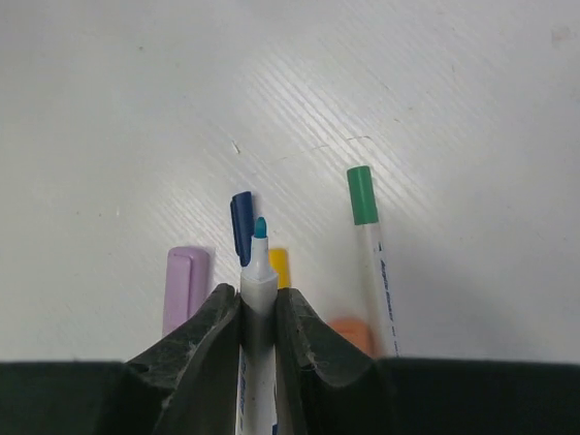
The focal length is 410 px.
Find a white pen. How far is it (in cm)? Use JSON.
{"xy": [258, 274], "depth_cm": 12.9}
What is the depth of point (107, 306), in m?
0.27
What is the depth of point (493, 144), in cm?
20.1
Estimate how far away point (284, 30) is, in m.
0.23
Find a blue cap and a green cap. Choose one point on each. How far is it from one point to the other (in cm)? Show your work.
Blue cap: at (242, 202), depth ≈ 23.0 cm
Green cap: at (365, 214), depth ≈ 21.2 cm
Gap in the image plane ≈ 6.6 cm
Depth gap = 23.0 − 21.2 = 1.8 cm
Total distance = √(gap in the image plane² + depth gap²) = √(6.6² + 1.8²) = 6.8 cm
